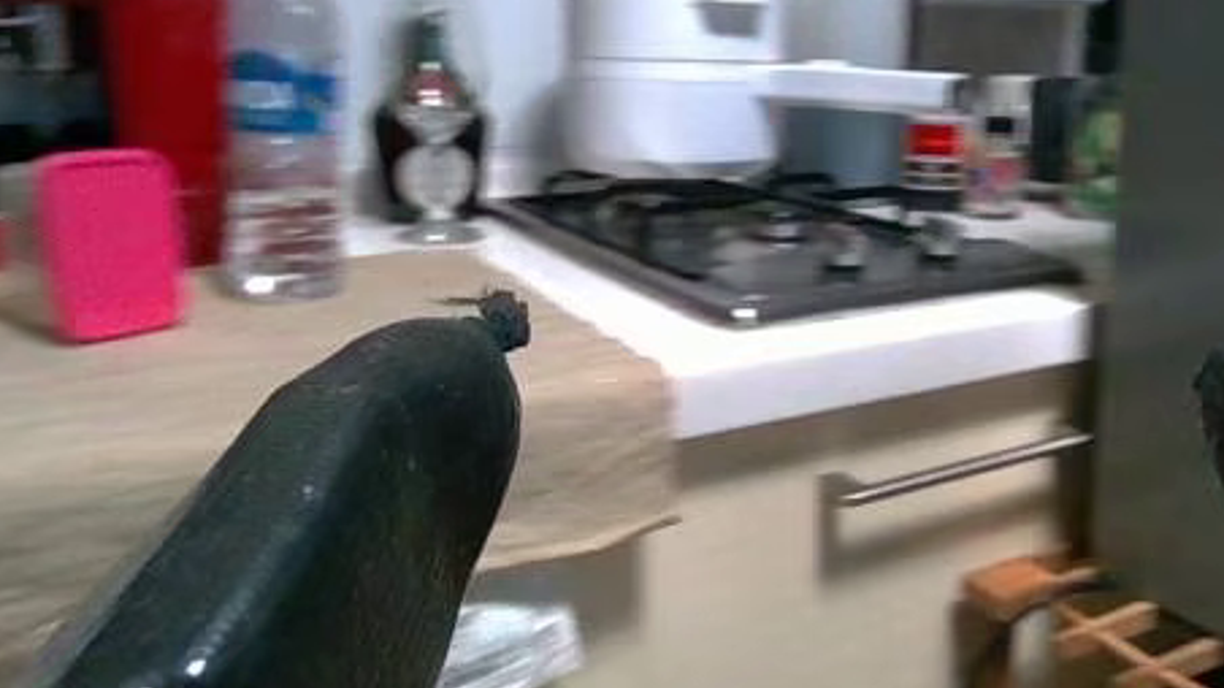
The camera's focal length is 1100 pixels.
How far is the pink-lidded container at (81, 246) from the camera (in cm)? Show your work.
Actual span ≈ 8.3 cm
Edge pixels: (3, 259), (182, 231)
Span in pixels = √((182 - 3)² + (259 - 231)²) = 181 px
Depth = focal length · actual span / span in pixels = 1100 · 8.3 / 181 = 50.4 cm
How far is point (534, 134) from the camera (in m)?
0.988
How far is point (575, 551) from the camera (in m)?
0.489
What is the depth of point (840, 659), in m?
0.636
